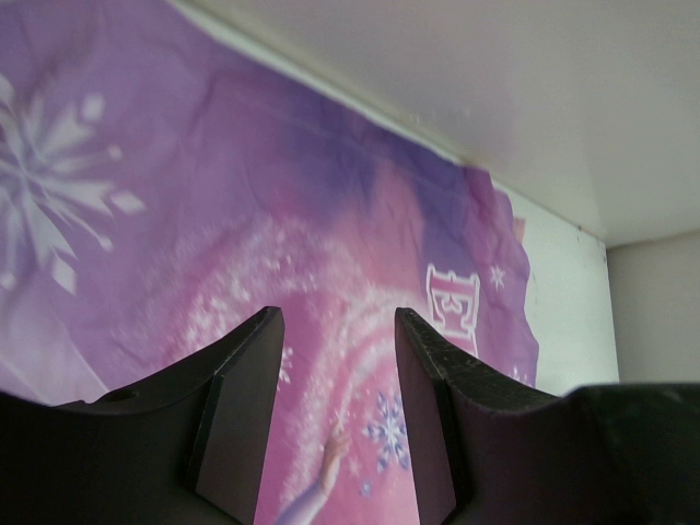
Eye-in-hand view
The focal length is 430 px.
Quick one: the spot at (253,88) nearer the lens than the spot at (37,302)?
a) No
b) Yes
a
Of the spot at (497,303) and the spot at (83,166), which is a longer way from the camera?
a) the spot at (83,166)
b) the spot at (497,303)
b
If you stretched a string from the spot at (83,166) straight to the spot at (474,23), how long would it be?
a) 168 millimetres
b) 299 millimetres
b
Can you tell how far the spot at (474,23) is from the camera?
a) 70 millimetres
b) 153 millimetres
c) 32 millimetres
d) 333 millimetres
d
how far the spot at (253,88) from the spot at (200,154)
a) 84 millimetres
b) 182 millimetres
a
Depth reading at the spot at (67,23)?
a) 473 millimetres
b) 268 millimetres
b
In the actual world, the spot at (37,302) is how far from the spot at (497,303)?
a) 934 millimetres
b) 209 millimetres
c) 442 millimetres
c
